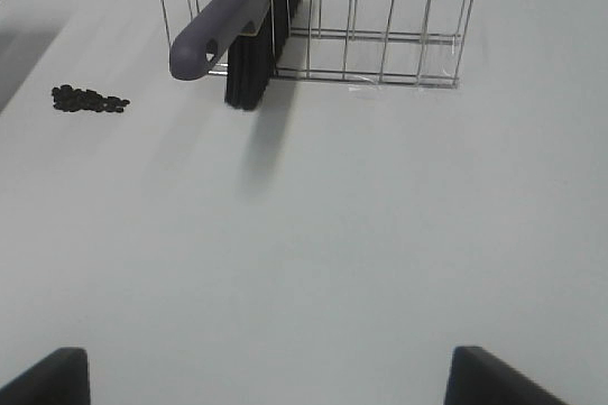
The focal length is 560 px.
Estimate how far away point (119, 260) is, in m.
0.44
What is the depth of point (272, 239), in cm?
44.9
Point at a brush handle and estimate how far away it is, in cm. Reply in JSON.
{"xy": [236, 12], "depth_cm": 43.3}
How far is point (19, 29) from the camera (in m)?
0.66
